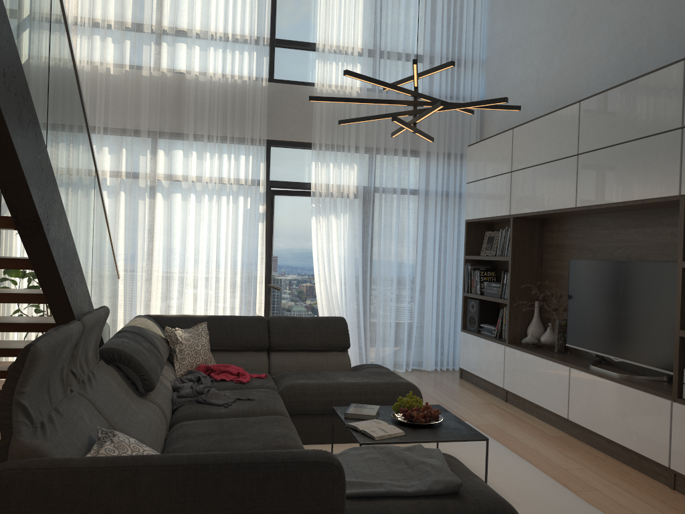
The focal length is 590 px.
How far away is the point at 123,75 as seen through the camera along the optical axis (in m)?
5.89

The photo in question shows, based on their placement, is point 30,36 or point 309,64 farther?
point 309,64

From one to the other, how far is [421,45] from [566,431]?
4.37 meters

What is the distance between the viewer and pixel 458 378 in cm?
634

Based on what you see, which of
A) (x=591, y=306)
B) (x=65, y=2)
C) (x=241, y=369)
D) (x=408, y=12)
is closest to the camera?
(x=241, y=369)

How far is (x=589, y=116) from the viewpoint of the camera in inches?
168

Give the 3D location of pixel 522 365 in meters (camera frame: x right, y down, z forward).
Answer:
(1.53, 0.92, 5.06)

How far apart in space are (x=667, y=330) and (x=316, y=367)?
8.00 feet

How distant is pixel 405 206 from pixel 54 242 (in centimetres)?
450

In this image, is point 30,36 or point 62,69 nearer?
point 30,36

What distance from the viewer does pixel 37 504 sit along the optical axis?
65.6 inches

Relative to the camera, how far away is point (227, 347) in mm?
4505

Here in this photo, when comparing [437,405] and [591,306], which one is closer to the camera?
[437,405]

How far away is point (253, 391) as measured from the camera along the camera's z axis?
3.69m

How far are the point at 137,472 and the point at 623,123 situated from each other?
3603 millimetres

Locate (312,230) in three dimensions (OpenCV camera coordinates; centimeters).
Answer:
(-32, -28, 631)

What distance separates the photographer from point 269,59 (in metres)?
6.44

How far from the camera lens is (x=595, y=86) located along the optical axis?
4.76 meters

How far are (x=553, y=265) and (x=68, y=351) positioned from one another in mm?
4169

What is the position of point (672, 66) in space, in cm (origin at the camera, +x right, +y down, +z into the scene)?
(195, -112, 350)

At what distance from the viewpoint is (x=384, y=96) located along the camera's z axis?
6443 millimetres

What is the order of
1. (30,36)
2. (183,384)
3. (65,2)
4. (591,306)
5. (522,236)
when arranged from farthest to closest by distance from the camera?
(65,2)
(522,236)
(591,306)
(183,384)
(30,36)

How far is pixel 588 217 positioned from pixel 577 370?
1.27 meters
